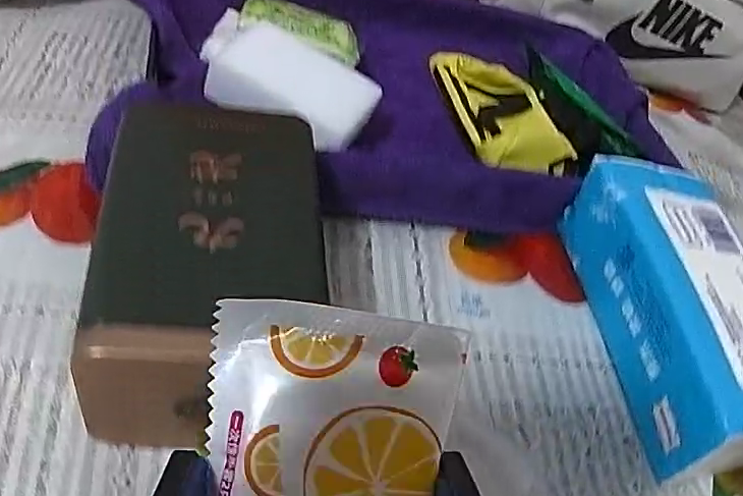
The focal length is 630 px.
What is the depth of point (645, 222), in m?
0.266
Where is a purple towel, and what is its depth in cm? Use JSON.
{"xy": [407, 169], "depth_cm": 28.6}
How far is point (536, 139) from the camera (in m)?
0.332
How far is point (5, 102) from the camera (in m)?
0.313
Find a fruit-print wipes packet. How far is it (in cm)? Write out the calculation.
Position in the image: (334, 408)
Edge pixels: (209, 458), (435, 479)
Size in the image = sqrt((435 - 209)**2 + (479 - 458)**2) = 227 px
Actual size ~ 4.2 cm
Depth = focal length * actual size / size in the image = 630 * 4.2 / 227 = 11.7 cm
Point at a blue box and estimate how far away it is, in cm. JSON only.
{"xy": [695, 339], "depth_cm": 23.1}
